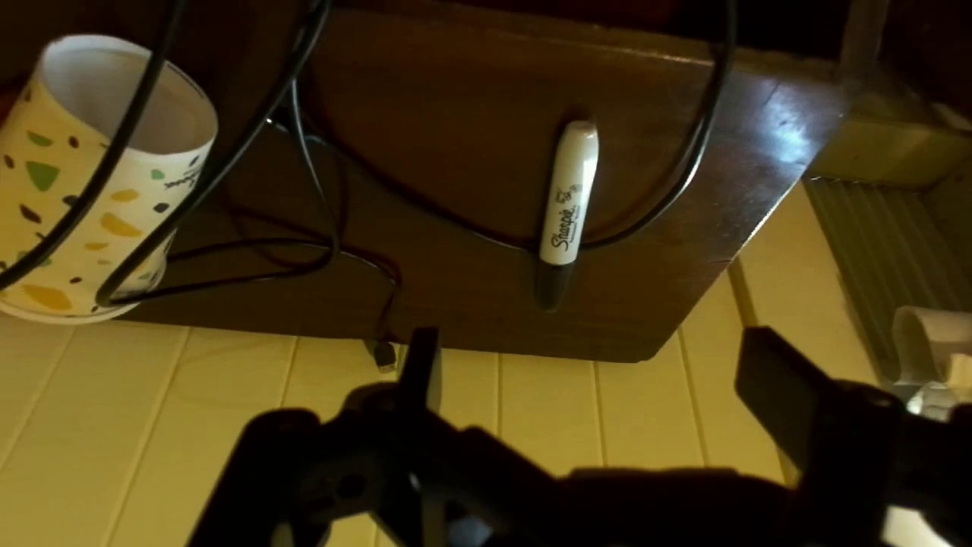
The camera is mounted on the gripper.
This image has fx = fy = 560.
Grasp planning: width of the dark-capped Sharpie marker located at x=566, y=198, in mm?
The physical width of the dark-capped Sharpie marker located at x=566, y=198 comes out to 22mm.
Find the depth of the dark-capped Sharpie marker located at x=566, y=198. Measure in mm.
The camera is separated from the dark-capped Sharpie marker located at x=566, y=198 by 284mm.
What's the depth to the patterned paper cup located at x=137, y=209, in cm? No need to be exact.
In camera coordinates, the patterned paper cup located at x=137, y=209 has a depth of 23cm.
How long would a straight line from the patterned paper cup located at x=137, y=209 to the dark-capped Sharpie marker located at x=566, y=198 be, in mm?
The dark-capped Sharpie marker located at x=566, y=198 lies at a distance from the patterned paper cup located at x=137, y=209 of about 191mm.
